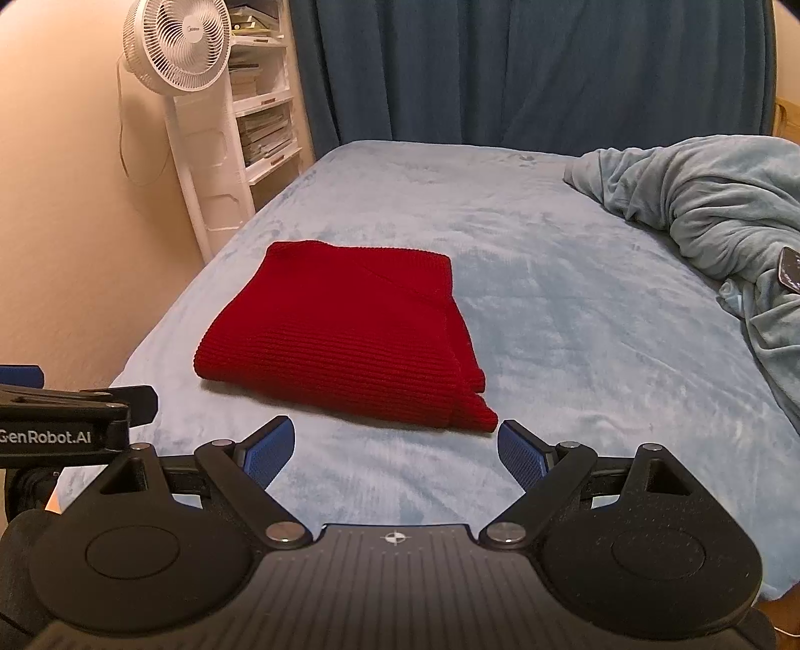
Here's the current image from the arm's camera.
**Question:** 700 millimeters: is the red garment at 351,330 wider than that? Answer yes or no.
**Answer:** no

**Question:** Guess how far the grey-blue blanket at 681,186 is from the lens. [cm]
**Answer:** 57.2 centimeters

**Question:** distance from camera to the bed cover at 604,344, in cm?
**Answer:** 45.9 centimeters

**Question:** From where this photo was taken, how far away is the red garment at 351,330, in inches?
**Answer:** 15.3 inches

